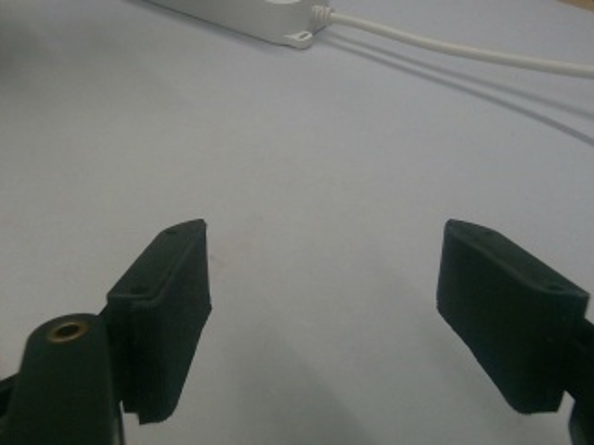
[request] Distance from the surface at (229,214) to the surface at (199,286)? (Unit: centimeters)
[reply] 10.6 cm
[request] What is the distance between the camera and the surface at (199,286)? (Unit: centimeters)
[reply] 8.7 cm
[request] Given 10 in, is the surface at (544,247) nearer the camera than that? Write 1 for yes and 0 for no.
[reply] 1
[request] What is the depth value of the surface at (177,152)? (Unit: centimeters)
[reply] 22.1 cm
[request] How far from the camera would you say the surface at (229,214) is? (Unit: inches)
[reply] 7.5 in
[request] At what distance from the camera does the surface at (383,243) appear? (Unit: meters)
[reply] 0.182 m
